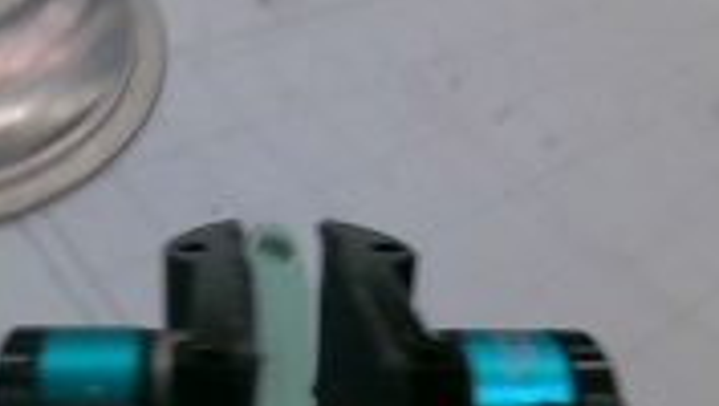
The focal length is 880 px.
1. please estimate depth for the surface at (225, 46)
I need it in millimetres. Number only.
238
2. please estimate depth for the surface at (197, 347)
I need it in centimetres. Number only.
7.4
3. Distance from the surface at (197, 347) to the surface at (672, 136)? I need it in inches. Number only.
9.1
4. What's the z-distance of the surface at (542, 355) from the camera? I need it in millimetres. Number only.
83
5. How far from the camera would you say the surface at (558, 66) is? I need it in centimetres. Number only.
28.6
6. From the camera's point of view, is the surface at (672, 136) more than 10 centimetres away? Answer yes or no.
yes
